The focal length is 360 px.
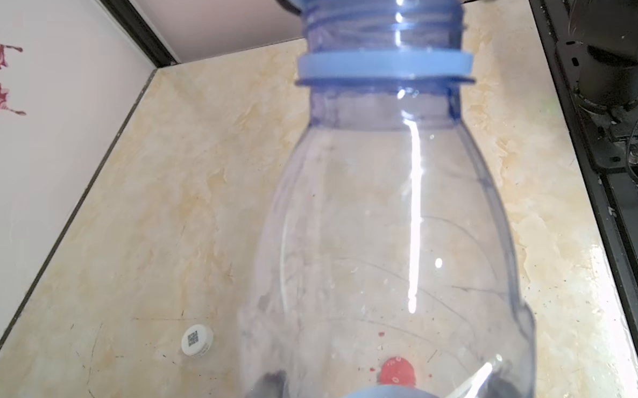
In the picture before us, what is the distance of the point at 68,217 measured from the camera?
0.65 m

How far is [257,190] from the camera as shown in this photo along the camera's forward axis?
50.1cm

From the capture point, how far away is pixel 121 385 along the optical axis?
1.395ft

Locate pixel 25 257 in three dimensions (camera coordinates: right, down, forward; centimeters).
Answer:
(-41.3, 7.8, 59.8)

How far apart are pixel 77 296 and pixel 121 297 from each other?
0.07m

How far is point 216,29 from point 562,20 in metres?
0.64

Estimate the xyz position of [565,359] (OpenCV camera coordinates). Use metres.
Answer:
(0.202, 0.124, 0.269)

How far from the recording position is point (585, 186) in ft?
1.09

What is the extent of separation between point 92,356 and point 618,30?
0.62 meters

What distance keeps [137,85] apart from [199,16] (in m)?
0.18

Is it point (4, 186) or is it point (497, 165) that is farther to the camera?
point (4, 186)

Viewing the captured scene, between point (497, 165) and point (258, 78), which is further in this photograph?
point (258, 78)

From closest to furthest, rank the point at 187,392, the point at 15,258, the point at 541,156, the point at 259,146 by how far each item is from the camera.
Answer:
the point at 541,156 → the point at 187,392 → the point at 259,146 → the point at 15,258

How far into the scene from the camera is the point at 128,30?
0.78 meters

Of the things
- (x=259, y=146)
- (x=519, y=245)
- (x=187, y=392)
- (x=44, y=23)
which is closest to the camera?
(x=519, y=245)

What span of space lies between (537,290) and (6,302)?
0.68m

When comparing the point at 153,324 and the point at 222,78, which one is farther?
the point at 222,78

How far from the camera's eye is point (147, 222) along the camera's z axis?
550 millimetres

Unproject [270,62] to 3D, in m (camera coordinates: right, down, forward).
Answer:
(-0.079, -0.228, 0.658)

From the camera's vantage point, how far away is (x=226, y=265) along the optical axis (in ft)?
1.50

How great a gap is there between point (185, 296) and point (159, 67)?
56.0cm

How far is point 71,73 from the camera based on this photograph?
2.245 ft

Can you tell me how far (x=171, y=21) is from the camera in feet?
2.57
